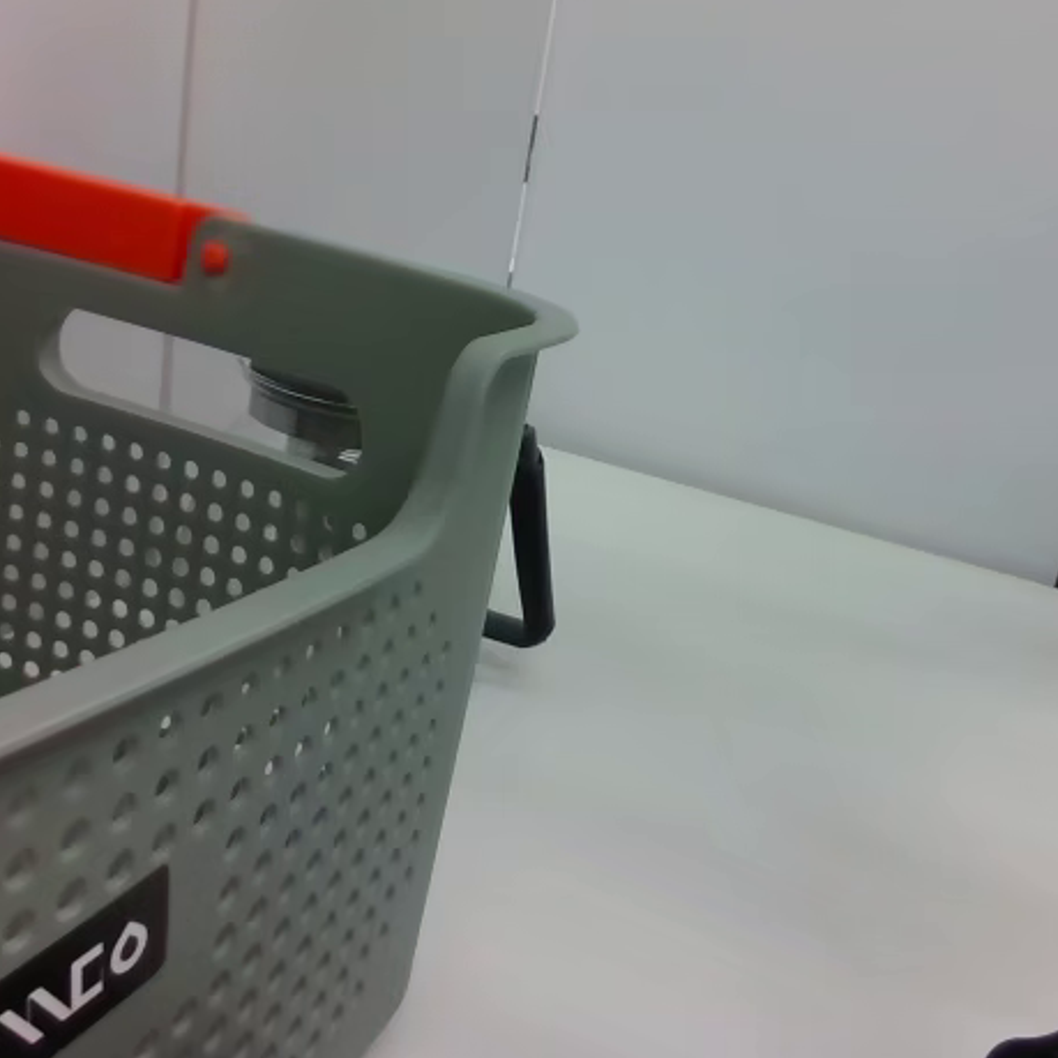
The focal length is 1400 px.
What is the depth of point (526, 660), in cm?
61.7
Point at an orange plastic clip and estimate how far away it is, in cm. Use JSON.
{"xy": [26, 192], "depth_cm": 41.0}
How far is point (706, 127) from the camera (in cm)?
88.8
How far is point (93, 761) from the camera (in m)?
0.209
